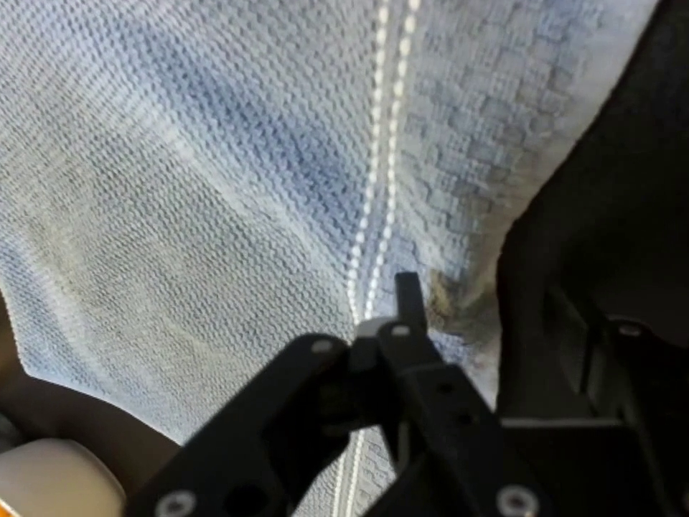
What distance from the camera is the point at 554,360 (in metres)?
0.189

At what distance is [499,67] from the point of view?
0.449ft

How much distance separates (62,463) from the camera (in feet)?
1.625

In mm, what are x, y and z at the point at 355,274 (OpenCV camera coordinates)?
(4, 6, 199)

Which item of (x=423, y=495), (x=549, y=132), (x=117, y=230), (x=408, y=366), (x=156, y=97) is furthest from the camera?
(x=117, y=230)

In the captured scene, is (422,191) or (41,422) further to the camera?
(41,422)

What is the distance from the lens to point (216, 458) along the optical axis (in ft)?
0.288

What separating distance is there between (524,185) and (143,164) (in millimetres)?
173

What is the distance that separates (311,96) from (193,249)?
0.114 meters

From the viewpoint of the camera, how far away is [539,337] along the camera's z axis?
18.7 cm

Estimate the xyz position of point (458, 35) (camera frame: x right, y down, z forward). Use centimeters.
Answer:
(3.1, -6.0, 14.0)

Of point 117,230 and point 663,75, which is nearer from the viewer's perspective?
point 663,75

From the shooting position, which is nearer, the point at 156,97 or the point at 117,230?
the point at 156,97

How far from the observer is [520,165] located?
148 mm

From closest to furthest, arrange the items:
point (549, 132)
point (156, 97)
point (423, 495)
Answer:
point (423, 495), point (549, 132), point (156, 97)

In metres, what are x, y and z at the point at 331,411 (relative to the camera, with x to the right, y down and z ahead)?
(-0.003, 0.034, 0.116)

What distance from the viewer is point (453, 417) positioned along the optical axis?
0.289 ft

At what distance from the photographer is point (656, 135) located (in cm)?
13.4

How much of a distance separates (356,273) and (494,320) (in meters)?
0.053

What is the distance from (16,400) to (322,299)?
0.491m

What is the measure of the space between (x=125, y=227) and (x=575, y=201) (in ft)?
0.723

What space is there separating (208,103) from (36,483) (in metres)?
0.417

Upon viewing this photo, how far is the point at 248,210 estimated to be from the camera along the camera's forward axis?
22.0 centimetres
